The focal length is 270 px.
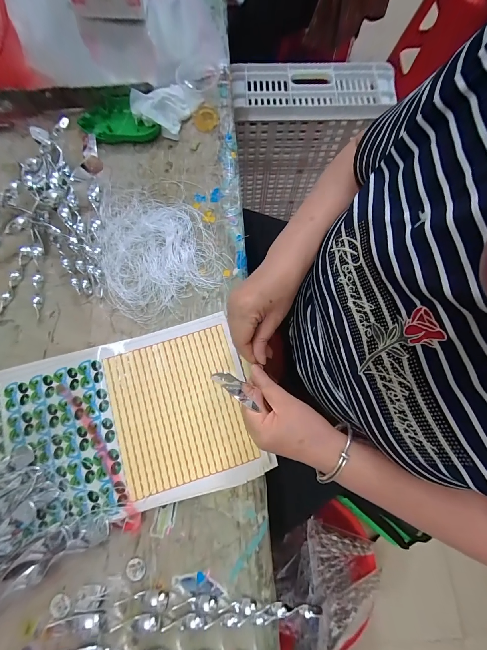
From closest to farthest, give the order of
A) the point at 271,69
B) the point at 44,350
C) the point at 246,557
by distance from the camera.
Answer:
the point at 246,557 → the point at 44,350 → the point at 271,69

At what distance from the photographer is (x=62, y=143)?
0.461m

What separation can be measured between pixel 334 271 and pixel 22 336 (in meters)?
0.446

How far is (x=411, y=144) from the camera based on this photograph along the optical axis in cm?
22.4

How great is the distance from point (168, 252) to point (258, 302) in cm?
22.1

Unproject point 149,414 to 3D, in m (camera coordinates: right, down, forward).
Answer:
(-0.130, 0.124, 0.376)

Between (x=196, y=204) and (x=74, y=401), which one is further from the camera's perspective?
(x=196, y=204)

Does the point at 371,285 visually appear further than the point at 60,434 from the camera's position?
No

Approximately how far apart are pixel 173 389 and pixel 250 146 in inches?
23.78

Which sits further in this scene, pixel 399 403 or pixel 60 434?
pixel 60 434

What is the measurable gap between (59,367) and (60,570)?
25.4 centimetres

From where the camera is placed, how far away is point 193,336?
0.398 m

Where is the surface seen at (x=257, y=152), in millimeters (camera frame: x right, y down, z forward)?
(35, -428, 677)

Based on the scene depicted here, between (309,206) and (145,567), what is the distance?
49.3cm

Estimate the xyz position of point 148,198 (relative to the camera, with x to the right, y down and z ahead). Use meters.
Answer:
(-0.158, -0.210, 0.453)

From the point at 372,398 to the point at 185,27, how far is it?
2.513 feet

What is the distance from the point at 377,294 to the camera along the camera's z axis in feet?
0.782

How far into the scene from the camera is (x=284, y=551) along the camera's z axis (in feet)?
2.222

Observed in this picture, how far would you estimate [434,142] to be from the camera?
0.205 meters

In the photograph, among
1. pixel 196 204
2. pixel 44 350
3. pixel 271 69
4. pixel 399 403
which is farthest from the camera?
pixel 271 69

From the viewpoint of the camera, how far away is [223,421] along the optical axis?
37.5cm

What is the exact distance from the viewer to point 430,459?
0.708 ft

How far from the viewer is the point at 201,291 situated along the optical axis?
424mm
